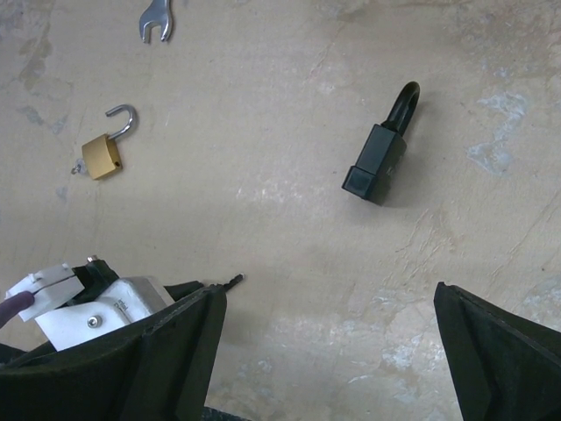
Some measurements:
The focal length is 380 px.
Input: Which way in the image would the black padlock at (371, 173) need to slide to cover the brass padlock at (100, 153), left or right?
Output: left
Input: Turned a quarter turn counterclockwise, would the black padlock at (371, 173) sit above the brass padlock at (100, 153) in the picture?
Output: yes
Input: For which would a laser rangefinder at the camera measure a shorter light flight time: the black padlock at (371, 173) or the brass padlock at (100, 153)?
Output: the black padlock
